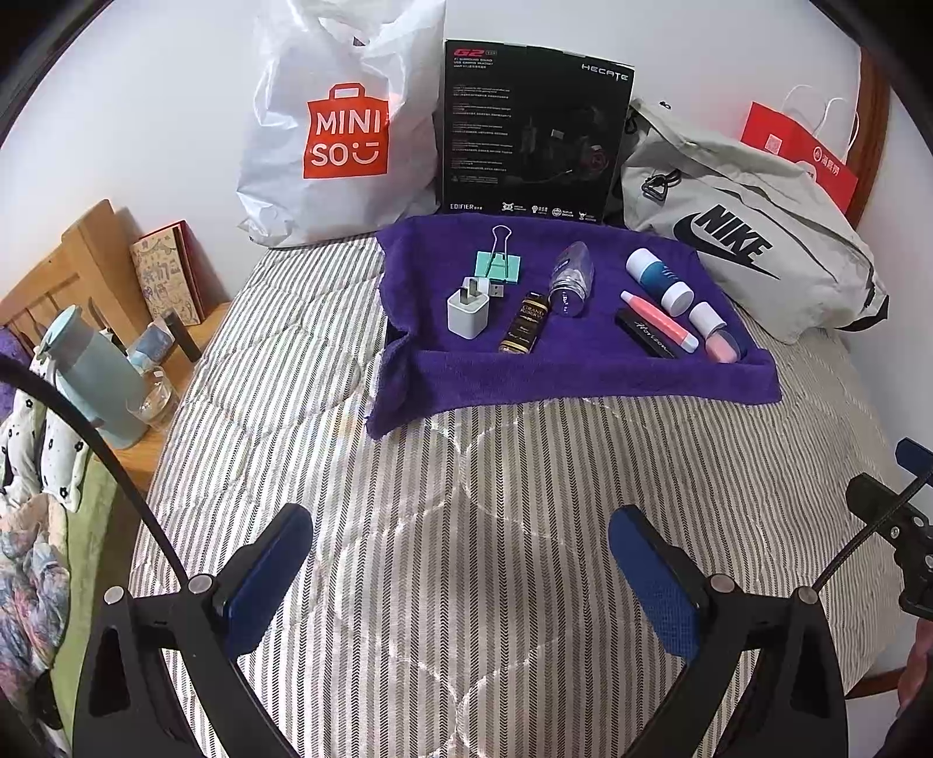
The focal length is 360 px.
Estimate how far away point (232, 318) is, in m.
0.31
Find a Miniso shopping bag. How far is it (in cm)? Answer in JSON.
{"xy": [342, 154], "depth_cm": 27.3}
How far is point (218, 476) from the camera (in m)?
0.21
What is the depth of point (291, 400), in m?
0.25
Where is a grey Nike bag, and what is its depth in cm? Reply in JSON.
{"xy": [694, 190], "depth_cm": 30.5}
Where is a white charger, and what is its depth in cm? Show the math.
Position in the image: (467, 306)
Opposite edges: (447, 308), (488, 308)
Size in pixels = 488 − 447 = 41 px
Actual size ≈ 3.1 cm
Depth = focal length × actual size ÷ size in pixels = 360 × 3.1 ÷ 41 = 27.2 cm
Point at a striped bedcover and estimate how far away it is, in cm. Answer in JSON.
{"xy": [461, 611], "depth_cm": 17.2}
